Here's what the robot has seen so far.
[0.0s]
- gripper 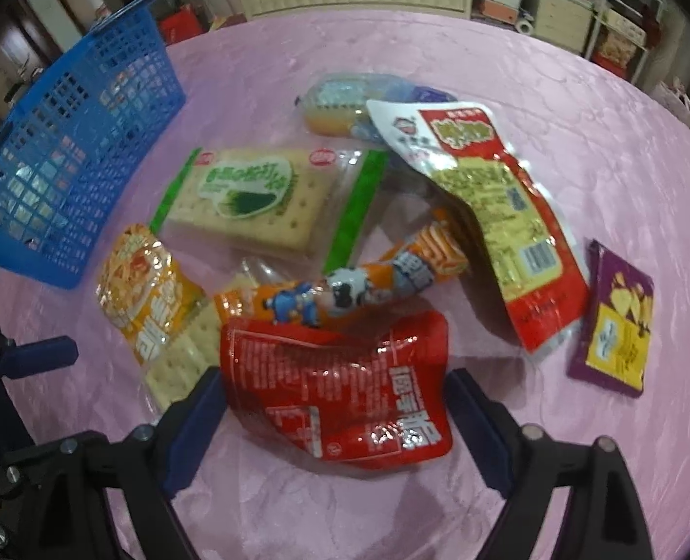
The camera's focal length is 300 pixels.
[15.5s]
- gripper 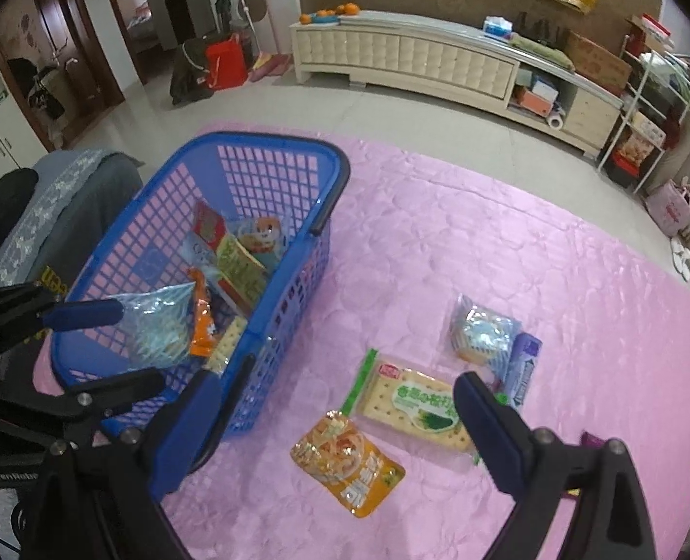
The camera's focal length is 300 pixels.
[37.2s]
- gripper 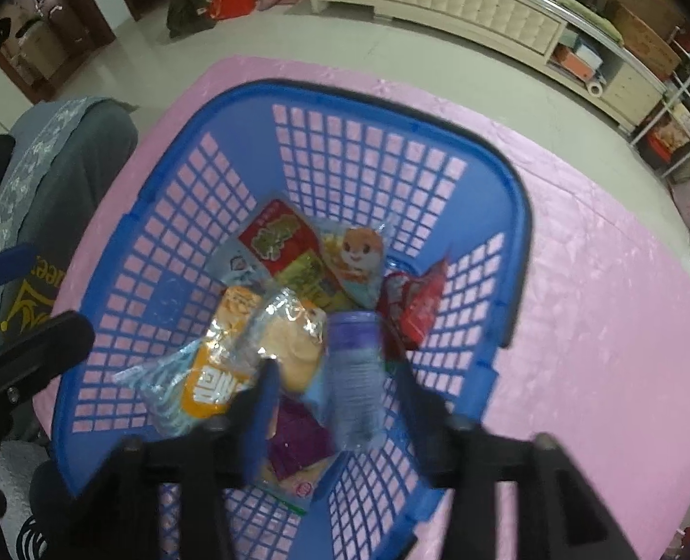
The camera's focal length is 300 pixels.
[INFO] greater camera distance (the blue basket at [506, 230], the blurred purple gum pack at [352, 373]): The blurred purple gum pack
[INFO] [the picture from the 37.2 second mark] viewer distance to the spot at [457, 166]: 5.5 inches
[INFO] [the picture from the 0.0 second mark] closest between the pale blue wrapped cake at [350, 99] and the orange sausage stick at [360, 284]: The orange sausage stick
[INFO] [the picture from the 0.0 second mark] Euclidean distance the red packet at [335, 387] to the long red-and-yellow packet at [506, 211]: 4.0 inches
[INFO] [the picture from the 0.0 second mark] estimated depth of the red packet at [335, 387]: 3.9 inches
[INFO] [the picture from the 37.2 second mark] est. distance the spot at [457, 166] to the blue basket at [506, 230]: 1.8 inches
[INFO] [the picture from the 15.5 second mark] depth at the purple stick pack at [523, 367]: 9.1 inches
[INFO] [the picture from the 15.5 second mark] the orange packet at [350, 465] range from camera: 8.1 inches
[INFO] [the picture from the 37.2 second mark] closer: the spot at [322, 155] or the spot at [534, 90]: The spot at [322, 155]
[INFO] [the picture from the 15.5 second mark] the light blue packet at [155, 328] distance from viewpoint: 8.3 inches
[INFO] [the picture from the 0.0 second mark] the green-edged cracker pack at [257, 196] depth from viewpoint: 5.8 inches
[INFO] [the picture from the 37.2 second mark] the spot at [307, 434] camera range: 6.3 inches
